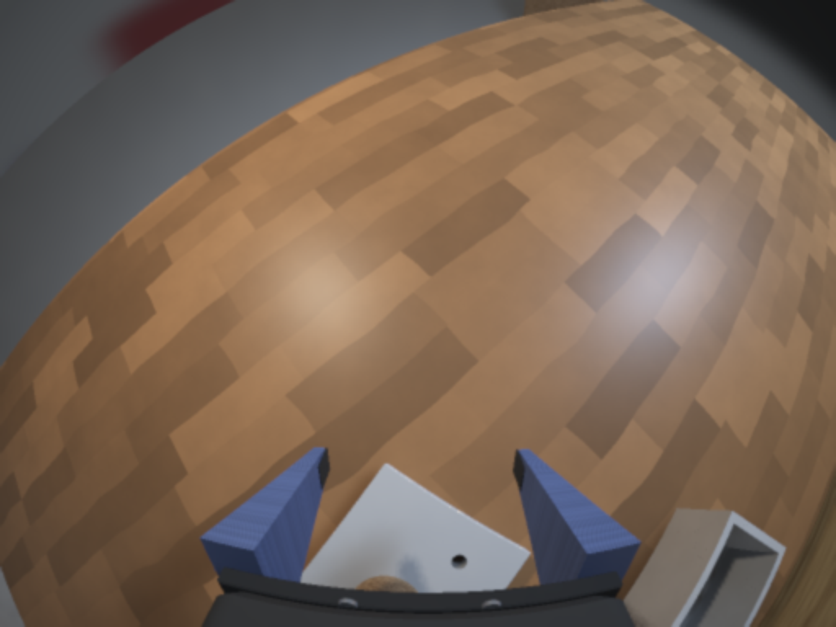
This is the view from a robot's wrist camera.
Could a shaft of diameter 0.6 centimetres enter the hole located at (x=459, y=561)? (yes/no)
Yes.
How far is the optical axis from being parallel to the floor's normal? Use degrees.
24
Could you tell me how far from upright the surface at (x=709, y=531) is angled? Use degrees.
0
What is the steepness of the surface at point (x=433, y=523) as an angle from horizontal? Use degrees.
0
